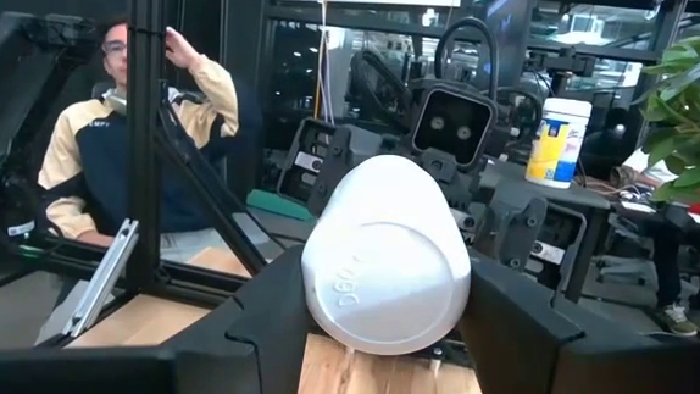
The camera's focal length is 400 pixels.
- the point at x=329, y=68 camera range: 3.32 m
- distance from camera to the point at x=276, y=289: 0.08 m
- the point at x=620, y=31 z distance from camera: 3.12 m
- camera range to the point at x=160, y=278: 0.55 m
- range to the point at x=620, y=17: 3.10 m
